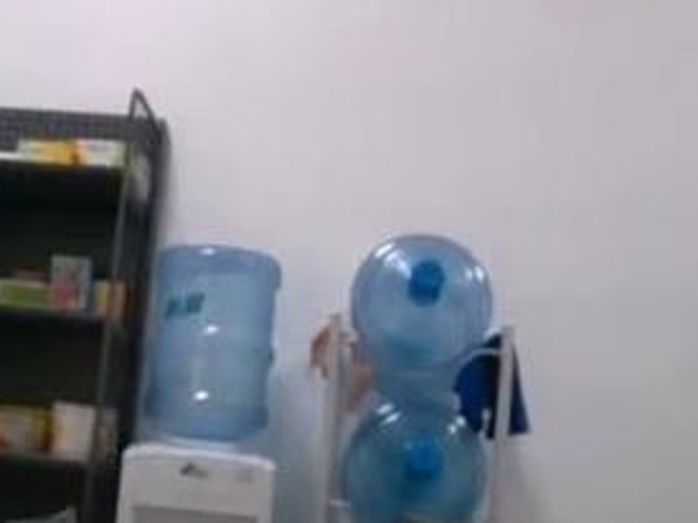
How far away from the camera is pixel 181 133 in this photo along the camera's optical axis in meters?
2.033

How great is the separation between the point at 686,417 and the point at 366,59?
1.110 m

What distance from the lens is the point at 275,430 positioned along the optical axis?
1946mm

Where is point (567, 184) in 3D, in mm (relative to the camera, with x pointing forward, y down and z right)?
(2079, -175, 495)

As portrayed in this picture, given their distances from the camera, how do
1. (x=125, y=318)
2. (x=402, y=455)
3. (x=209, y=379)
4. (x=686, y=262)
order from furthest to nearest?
(x=686, y=262), (x=125, y=318), (x=209, y=379), (x=402, y=455)

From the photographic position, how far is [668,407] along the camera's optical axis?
79.67 inches

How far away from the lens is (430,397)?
5.721ft

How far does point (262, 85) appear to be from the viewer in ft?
6.768

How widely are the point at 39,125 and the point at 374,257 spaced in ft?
3.015

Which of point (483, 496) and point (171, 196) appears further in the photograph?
point (171, 196)

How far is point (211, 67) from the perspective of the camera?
2.061 m

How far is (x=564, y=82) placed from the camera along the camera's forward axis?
2.112 m

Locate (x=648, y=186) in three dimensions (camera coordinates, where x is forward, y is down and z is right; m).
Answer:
(2.092, -0.167, 0.676)

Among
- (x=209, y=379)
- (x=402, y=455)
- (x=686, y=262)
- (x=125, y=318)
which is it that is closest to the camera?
(x=402, y=455)

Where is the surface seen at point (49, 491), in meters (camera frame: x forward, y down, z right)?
(1.849, 0.542, -0.705)

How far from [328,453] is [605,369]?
746mm

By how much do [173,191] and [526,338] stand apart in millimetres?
903

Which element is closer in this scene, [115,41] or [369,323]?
[369,323]

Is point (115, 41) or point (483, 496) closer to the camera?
point (483, 496)

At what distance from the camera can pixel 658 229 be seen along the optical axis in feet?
6.820

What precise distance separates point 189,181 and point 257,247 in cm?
23.4

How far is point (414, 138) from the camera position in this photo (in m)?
2.070

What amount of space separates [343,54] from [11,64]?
0.829 metres
